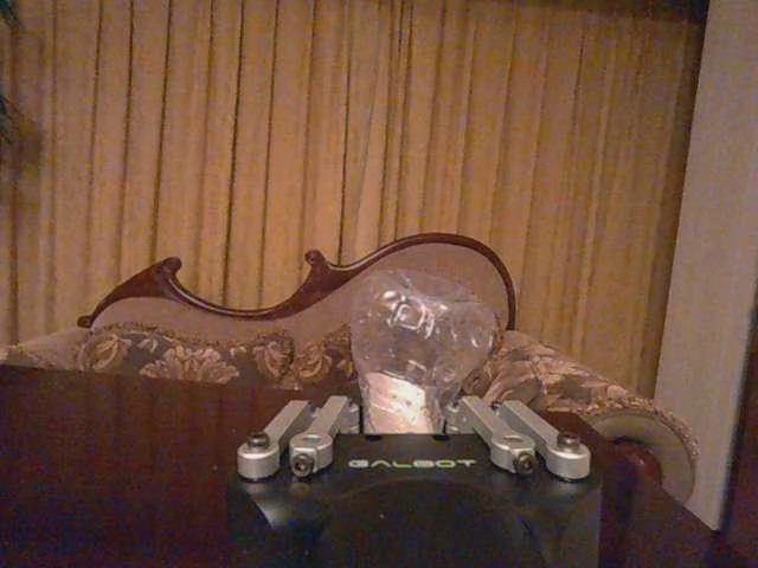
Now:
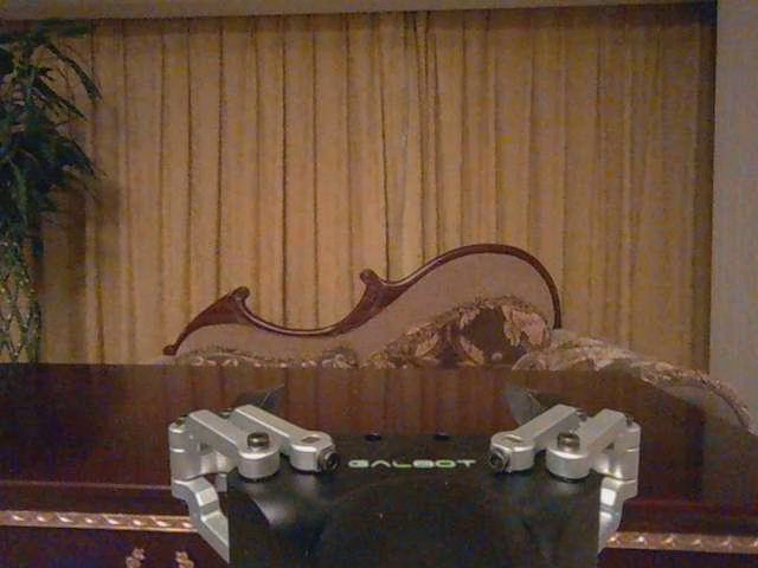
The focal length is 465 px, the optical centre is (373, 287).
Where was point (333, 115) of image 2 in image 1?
[293, 75]
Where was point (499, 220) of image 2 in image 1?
[461, 209]
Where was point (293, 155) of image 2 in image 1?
[245, 115]
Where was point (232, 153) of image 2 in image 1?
[177, 105]
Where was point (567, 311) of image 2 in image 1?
[522, 313]
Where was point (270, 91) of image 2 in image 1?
[225, 40]
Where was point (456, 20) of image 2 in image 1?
out of view
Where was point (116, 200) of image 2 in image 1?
[39, 146]
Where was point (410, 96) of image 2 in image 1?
[379, 63]
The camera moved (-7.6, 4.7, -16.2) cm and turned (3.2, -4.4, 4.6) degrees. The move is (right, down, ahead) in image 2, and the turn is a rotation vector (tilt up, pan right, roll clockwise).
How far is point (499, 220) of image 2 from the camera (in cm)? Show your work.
In image 1: (461, 209)
Lens distortion: small
Corrected for the turn = (461, 209) rotated by (-3.2, 4.4, -4.6) degrees = (492, 226)
Parallax in x = 492 - 499 = -7 px, too small to triangulate
Depth ≈ 250.6 cm
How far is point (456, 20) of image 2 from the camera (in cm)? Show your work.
In image 1: out of view, so can't triangulate
Depth ≈ 247.1 cm
